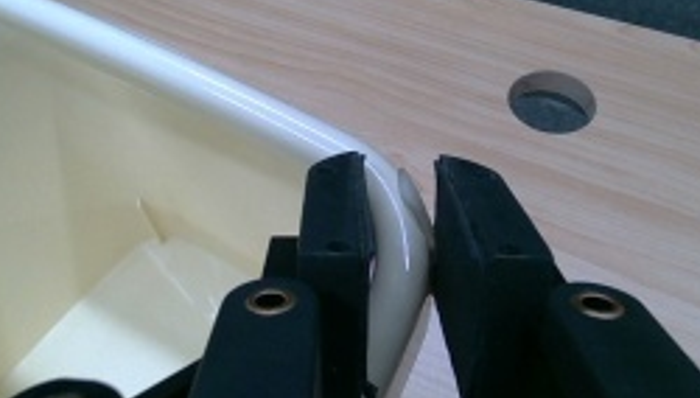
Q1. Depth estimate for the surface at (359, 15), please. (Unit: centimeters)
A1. 41.0 centimeters

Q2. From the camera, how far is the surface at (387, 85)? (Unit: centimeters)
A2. 37.1 centimeters

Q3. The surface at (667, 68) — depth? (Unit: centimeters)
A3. 36.3 centimeters

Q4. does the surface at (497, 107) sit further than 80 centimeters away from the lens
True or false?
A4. False

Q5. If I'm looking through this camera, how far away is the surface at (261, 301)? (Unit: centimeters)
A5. 6.9 centimeters

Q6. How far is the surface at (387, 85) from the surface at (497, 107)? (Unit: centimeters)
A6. 6.7 centimeters

